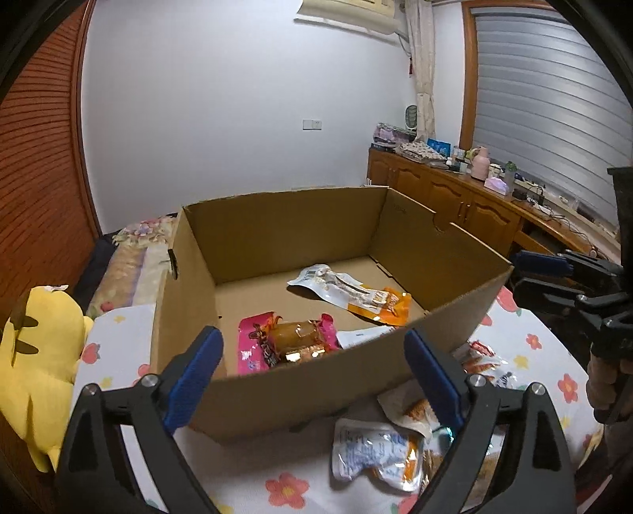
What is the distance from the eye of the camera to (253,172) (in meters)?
1.845

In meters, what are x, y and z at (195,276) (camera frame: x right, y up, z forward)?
(-0.124, -0.015, 0.232)

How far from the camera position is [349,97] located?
5.713 feet

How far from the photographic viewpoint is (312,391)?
0.134m

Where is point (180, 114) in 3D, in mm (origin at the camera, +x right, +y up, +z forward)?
(-983, 1087, 1348)

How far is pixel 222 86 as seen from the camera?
1356 millimetres

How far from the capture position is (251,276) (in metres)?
0.343

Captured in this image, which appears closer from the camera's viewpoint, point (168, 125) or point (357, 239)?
point (357, 239)

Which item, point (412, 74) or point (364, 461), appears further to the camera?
point (412, 74)

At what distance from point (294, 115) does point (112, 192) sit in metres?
1.624

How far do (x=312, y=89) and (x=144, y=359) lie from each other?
206.5cm

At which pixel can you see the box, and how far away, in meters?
[301, 390], 0.126 meters

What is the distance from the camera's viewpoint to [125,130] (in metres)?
1.200

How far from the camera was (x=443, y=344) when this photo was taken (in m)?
0.194

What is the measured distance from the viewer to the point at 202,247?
0.957 ft

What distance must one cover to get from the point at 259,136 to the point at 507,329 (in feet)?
6.346

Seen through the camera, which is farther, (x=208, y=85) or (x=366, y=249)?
(x=208, y=85)

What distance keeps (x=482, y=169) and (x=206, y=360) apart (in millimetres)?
1781
